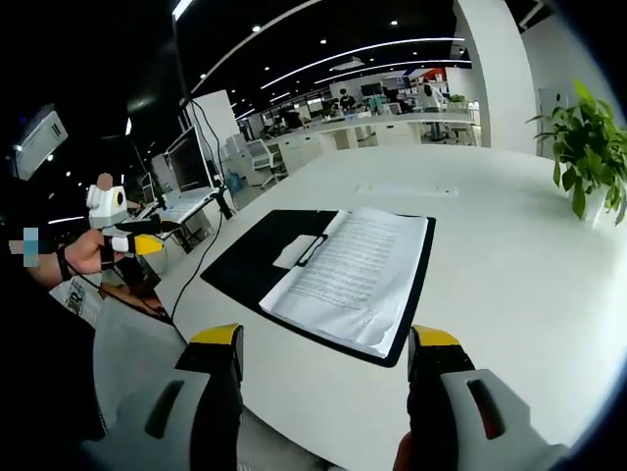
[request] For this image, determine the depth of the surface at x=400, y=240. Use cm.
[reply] about 36.0 centimeters
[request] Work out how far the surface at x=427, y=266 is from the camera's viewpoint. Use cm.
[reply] about 30.0 centimeters
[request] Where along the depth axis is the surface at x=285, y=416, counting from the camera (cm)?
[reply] about 17.2 centimeters
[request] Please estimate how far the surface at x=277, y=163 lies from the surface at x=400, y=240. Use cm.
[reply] about 327.7 centimeters
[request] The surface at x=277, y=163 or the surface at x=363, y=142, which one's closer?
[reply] the surface at x=277, y=163
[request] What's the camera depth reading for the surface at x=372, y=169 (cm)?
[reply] about 73.6 centimeters
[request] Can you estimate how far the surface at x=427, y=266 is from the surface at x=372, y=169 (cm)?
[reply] about 53.5 centimeters
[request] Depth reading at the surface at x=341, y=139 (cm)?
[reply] about 302.2 centimeters
